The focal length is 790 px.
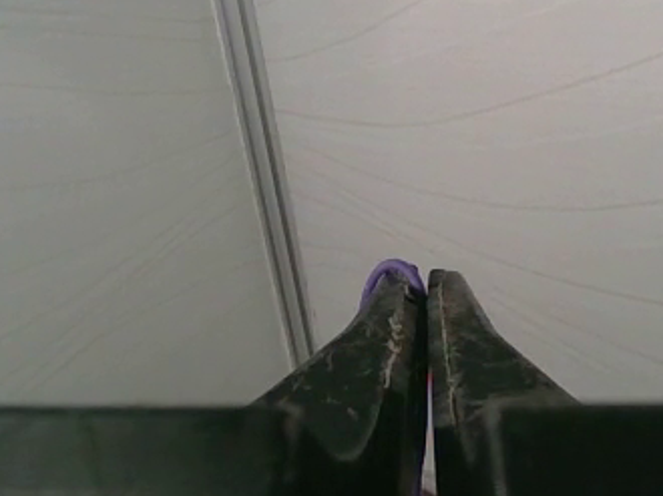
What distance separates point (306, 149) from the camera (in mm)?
921

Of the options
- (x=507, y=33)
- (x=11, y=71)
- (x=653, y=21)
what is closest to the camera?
(x=653, y=21)

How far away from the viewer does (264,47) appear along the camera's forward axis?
2.961ft

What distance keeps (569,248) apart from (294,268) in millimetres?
422

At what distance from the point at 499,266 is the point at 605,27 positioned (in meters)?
0.268

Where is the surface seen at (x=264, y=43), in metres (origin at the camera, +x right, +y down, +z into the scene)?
(-0.076, -0.234, 0.899)

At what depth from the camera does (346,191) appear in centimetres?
89.4

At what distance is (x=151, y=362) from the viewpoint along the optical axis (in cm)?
92.9

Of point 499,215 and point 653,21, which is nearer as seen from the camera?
point 653,21

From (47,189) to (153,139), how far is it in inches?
4.85

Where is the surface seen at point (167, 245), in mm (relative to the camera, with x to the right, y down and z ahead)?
(-179, -4, 909)

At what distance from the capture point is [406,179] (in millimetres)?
814

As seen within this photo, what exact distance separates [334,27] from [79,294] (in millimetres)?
378

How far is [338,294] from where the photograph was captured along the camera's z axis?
0.989 m

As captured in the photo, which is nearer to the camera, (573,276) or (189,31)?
(573,276)

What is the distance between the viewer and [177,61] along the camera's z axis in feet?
2.842

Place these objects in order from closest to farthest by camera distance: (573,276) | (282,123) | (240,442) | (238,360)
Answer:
(240,442) < (573,276) < (282,123) < (238,360)

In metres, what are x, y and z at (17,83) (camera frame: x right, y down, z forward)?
(-0.289, -0.154, 0.758)

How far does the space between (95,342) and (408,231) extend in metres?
0.349

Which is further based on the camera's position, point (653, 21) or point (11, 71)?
point (11, 71)

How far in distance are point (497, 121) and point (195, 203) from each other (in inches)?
15.08

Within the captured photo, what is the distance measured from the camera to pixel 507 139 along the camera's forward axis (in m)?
0.693

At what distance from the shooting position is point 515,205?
0.719 m
